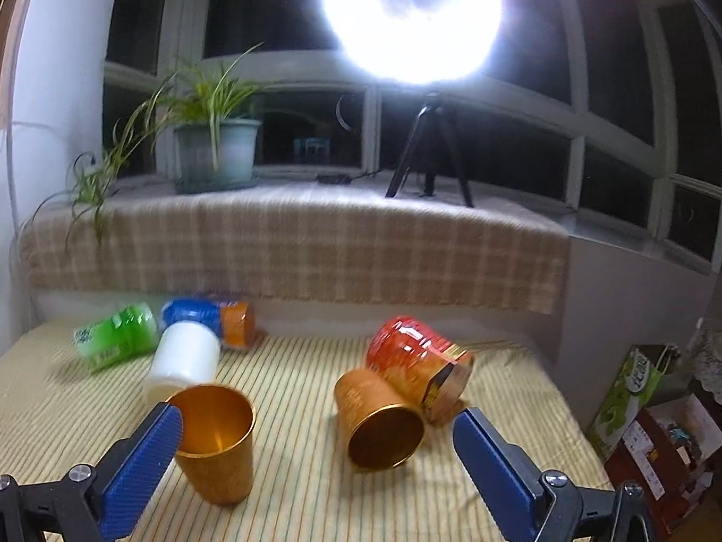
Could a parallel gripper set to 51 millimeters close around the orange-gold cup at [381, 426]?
no
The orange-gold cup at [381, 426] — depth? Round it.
roughly 12 inches
